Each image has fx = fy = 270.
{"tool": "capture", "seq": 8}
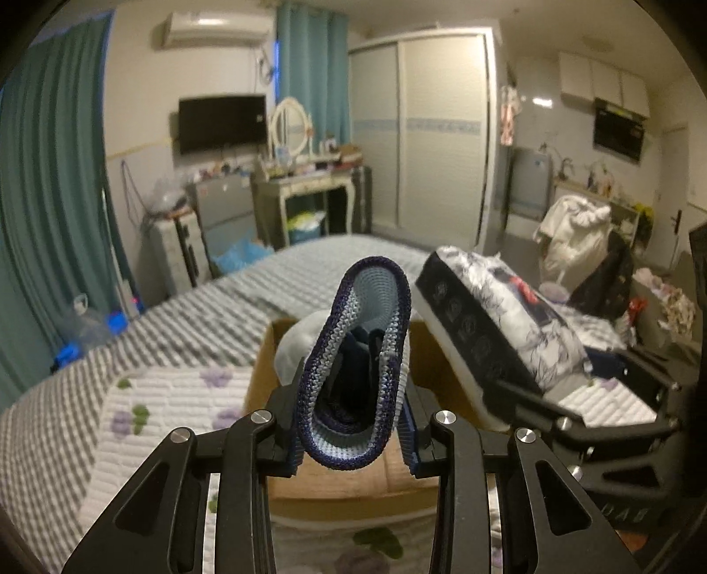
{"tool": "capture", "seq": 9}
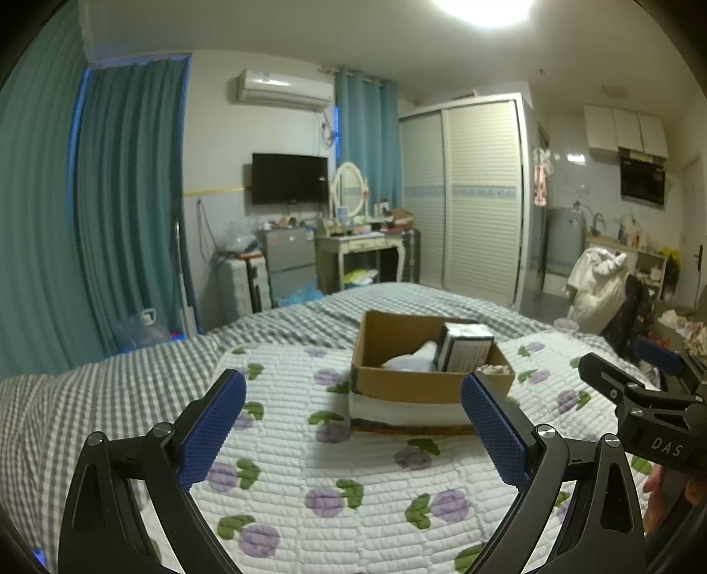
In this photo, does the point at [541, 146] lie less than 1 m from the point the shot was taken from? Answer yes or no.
No
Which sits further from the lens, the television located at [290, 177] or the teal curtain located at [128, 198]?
The television
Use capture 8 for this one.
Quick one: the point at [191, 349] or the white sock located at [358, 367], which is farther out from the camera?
The point at [191, 349]
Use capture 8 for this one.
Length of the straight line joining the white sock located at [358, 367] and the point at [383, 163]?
2.68 m
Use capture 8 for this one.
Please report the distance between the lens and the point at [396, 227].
2.63 m
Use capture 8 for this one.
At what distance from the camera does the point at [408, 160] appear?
2.20 m
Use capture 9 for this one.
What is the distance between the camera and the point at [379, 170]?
2.67 m
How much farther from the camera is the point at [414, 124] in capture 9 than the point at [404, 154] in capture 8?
0.33 m
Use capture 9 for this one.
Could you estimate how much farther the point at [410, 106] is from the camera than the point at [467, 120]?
0.78 m
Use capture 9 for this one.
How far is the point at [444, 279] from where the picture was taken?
2.76 m
